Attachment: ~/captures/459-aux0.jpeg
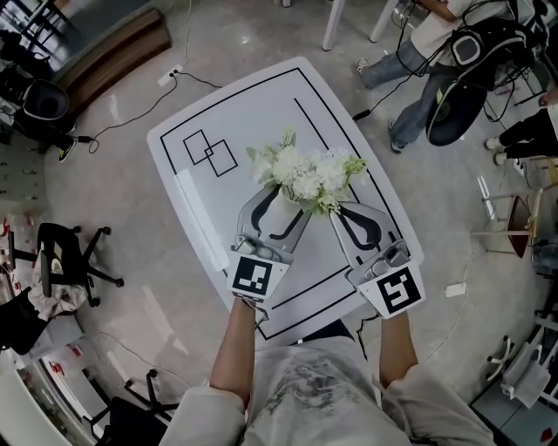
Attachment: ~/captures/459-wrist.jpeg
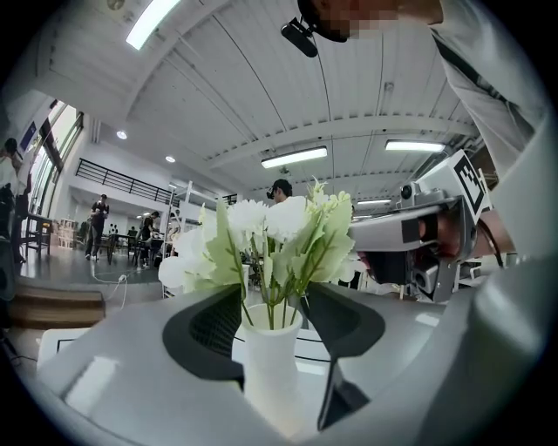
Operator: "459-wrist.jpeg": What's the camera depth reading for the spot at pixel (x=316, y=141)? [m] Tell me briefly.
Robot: 2.19 meters, roughly.
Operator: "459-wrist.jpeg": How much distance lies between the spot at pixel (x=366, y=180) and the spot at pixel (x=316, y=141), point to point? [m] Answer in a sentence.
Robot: They're about 2.19 meters apart.
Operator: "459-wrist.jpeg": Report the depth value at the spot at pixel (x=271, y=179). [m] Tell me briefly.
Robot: Close to 3.64 meters.
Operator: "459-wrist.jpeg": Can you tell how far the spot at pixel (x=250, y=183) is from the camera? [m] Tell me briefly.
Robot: About 3.91 meters from the camera.
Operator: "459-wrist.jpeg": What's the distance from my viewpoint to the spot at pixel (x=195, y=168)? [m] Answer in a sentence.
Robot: The depth is 2.49 meters.
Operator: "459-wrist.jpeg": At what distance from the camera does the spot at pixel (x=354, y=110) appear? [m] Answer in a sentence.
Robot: It's roughly 1.43 meters from the lens.
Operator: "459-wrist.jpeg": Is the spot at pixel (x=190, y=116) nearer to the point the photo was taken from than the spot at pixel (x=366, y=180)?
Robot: Yep.
